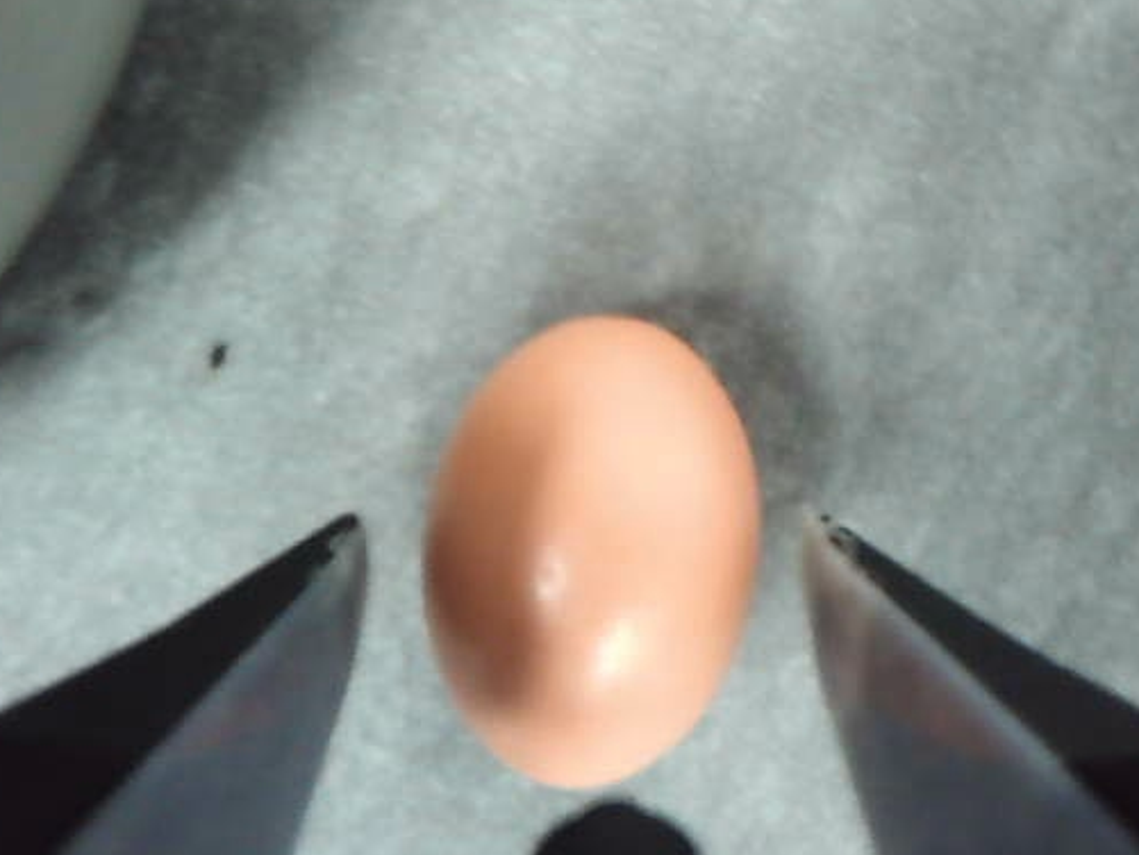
The estimate for the length of the egg at (592, 549) is 5.9 cm.
The physical width of the egg at (592, 549) comes out to 4.2 cm.
Along the camera's viewing axis, the egg at (592, 549) is 11.8 cm out.
